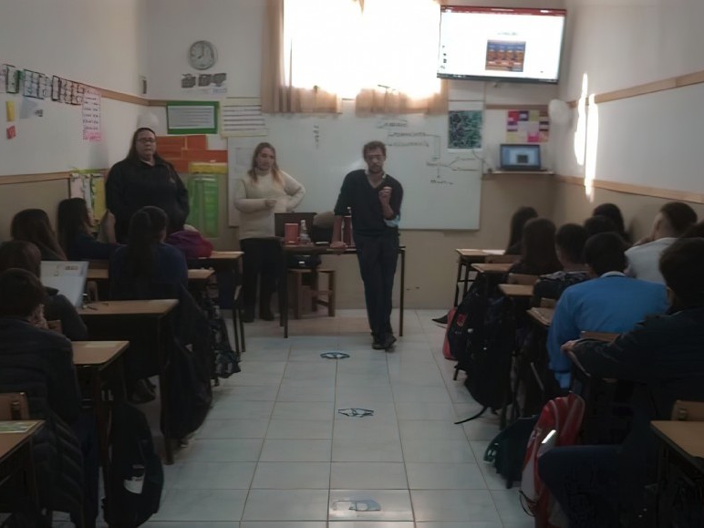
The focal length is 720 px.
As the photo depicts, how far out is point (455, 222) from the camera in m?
6.90

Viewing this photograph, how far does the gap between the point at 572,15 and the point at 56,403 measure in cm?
561

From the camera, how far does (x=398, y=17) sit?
6603 millimetres

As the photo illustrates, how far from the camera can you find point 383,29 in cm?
663

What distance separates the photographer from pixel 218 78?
21.9 ft

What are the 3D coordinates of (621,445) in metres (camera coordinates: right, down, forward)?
(0.85, 0.57, 2.27)

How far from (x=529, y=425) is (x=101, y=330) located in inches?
79.5

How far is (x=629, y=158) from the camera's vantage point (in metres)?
4.95

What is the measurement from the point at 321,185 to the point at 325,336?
158 cm

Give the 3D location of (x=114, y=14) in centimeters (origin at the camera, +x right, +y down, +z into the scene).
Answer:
(-188, -197, 571)

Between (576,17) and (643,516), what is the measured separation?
202 inches

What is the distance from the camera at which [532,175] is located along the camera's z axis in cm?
685

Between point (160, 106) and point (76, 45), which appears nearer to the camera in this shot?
point (76, 45)

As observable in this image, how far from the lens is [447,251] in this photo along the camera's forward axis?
6976 millimetres

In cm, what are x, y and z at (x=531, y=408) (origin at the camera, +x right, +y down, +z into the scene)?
(89, 72, 359)

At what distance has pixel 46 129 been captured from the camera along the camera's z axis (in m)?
4.40

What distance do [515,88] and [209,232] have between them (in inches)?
126

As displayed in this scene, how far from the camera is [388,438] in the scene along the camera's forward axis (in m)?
3.79

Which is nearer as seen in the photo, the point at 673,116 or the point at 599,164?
the point at 673,116

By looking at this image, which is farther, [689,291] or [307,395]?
[307,395]

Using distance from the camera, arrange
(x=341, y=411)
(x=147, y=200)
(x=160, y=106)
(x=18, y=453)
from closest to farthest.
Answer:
(x=18, y=453)
(x=341, y=411)
(x=147, y=200)
(x=160, y=106)

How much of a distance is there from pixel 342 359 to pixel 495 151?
2746 millimetres

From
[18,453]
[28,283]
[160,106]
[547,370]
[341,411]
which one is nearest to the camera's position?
[18,453]
